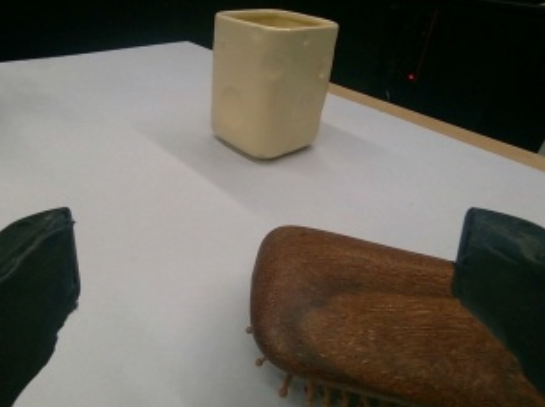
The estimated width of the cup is 9.5 cm.
